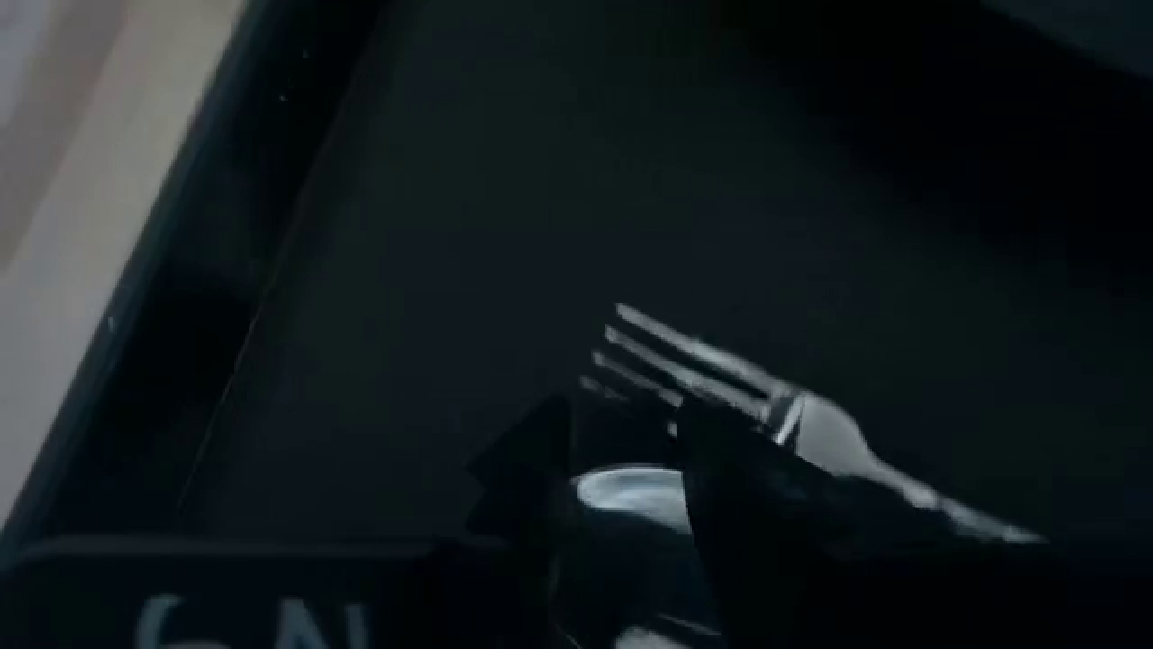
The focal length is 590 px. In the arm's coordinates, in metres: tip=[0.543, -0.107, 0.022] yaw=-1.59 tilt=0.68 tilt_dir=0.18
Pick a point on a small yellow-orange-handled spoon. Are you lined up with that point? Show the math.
Small yellow-orange-handled spoon: at (629, 491)
Going straight down, the gripper lands at: (638, 438)
Error right in the image ≈ -0.003 m
Error up in the image ≈ -0.010 m
Image right, in the arm's axes = (cos(yaw), sin(yaw)) = (cos(-1.59), sin(-1.59)) = (-0.019, -1.000)
Image up, in the arm's axes = (-sin(yaw), cos(yaw)) = (1.000, -0.019)
Move = error right × image right + error up × image up = -0.003 × (-0.019, -1.000) + (-0.010) × (1.000, -0.019) = (-0.010, 0.003) m
Target = tip + move = (0.543, -0.107) + (-0.010, 0.003) = (0.533, -0.104) m
Length of the move = √((-0.010)² + 0.003²) = 0.010 m
Lined up (within 0.02 m)? 0.010 < 0.02, so yes
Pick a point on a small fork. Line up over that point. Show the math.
Small fork: at (694, 375)
Going straight down, the gripper lands at: (638, 438)
Error right in the image ≈ 0.012 m
Error up in the image ≈ 0.012 m
Image right, in the arm's axes = (cos(yaw), sin(yaw)) = (cos(-1.59), sin(-1.59)) = (-0.019, -1.000)
Image up, in the arm's axes = (-sin(yaw), cos(yaw)) = (1.000, -0.019)
Move = error right × image right + error up × image up = 0.012 × (-0.019, -1.000) + 0.012 × (1.000, -0.019) = (0.012, -0.012) m
Target = tip + move = (0.543, -0.107) + (0.012, -0.012) = (0.555, -0.119) m
Length of the move = √(0.012² + (-0.012)²) = 0.017 m
Lined up already (within 0.02 m)? 0.017 < 0.02, so yes
